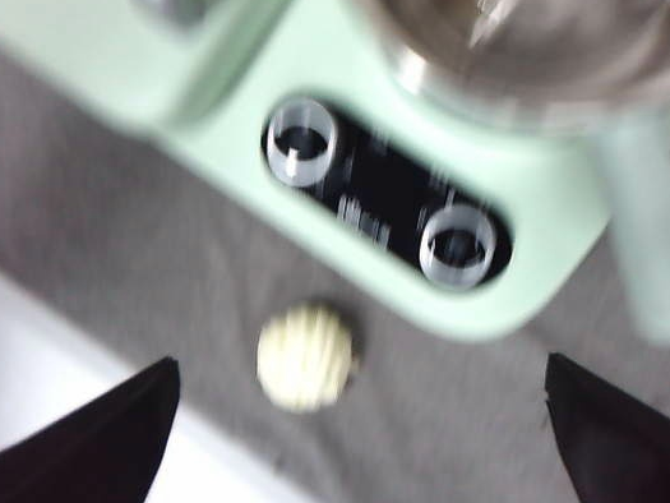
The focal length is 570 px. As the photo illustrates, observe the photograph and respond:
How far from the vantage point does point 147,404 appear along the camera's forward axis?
0.108 metres

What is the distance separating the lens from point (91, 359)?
37.9cm

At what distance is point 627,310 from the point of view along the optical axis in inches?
12.36

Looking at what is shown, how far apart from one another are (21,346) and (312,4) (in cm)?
28.7

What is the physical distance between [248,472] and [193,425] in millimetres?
45

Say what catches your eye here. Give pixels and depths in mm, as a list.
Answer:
- steamer (544,22): 213 mm

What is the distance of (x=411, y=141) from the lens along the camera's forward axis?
273mm

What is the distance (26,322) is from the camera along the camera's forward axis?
0.385m

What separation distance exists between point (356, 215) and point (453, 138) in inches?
2.32

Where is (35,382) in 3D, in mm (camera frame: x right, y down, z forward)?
(-195, 85, 389)

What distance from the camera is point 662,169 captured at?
198mm

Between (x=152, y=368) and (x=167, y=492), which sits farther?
(x=167, y=492)

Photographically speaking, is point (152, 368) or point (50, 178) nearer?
point (152, 368)

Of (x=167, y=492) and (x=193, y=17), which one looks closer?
(x=193, y=17)

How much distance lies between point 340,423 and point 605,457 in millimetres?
270

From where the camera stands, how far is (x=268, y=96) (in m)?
0.283

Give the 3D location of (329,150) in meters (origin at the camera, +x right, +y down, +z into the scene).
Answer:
(-0.002, -0.046, 0.262)

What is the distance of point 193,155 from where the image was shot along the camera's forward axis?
0.294m
